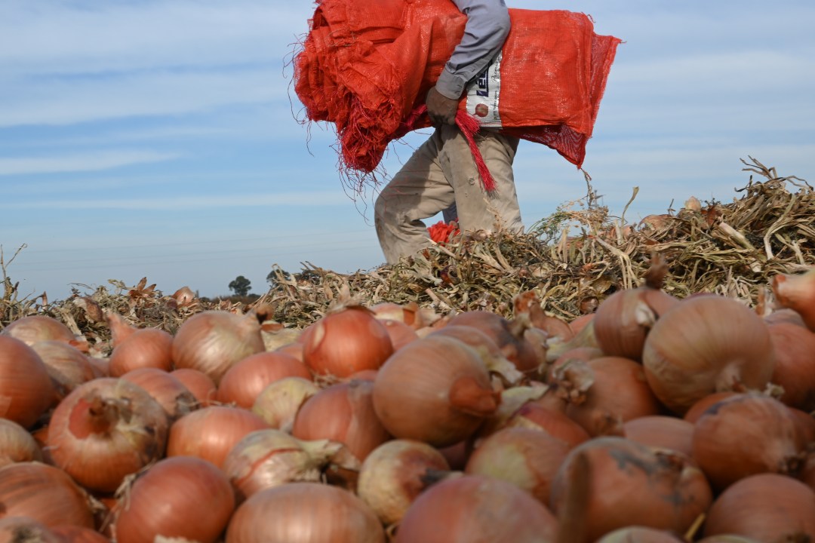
depth of the onion at (707, 350)
Reply in plain English.
Answer:
The onion at (707, 350) sits about 841 millimetres away.
Hey, how wide's the onion at (707, 350)? Reply in plain English.
Answer:
Maybe 85 millimetres.
